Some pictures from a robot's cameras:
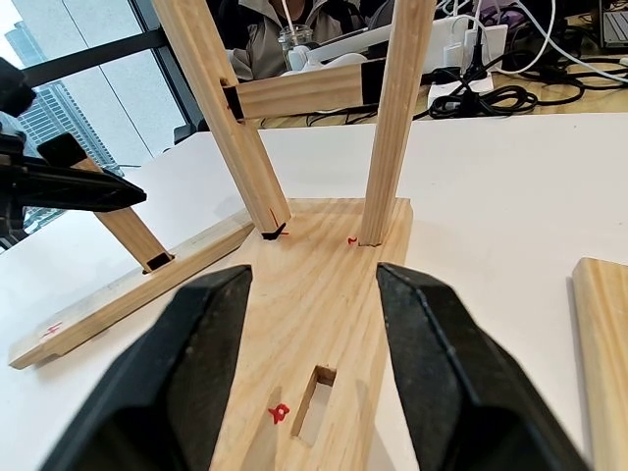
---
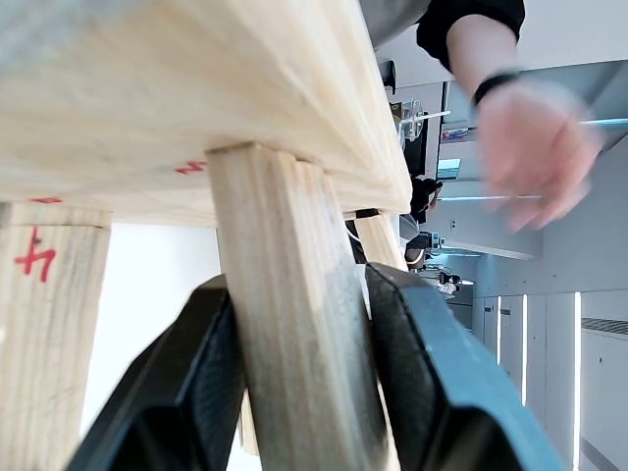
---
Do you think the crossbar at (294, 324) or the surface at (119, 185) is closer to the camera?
the crossbar at (294, 324)
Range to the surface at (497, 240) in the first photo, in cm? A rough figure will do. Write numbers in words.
twenty-four centimetres
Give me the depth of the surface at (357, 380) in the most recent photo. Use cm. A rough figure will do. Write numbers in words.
seven centimetres
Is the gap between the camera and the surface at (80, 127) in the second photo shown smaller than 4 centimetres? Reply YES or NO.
NO
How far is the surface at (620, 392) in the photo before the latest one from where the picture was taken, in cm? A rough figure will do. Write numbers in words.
thirteen centimetres
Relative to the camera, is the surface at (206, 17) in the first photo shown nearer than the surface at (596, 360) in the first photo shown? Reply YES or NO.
NO
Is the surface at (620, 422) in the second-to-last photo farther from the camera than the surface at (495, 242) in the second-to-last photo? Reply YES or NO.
NO
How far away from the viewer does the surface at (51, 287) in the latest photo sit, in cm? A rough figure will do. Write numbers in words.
eleven centimetres
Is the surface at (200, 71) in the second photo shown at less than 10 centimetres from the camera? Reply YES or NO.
YES
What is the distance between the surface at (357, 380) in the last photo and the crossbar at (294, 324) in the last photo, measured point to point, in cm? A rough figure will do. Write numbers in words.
two centimetres
